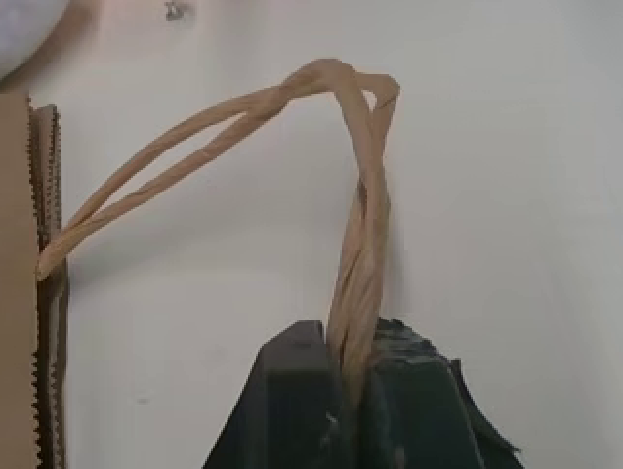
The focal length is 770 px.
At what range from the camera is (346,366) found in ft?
0.262

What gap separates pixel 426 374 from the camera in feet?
0.247

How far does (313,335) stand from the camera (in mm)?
84

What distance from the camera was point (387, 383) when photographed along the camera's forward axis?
2.91 inches

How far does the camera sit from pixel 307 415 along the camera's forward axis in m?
0.069
